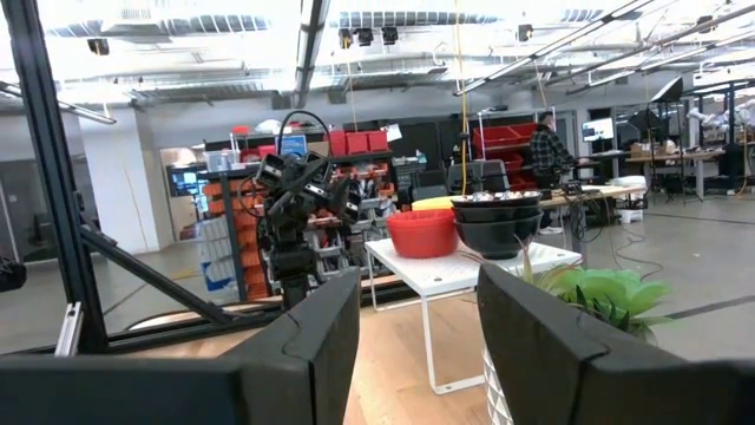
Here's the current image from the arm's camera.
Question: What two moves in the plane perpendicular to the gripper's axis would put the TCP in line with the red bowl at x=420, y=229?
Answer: Right 4.8 cm / down 15.7 cm

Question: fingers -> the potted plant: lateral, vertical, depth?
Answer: Right 15.8 cm / down 9.6 cm / forward 14.6 cm

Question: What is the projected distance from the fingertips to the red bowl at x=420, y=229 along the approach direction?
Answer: About 41.1 cm

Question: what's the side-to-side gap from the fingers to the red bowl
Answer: Right 4.8 cm

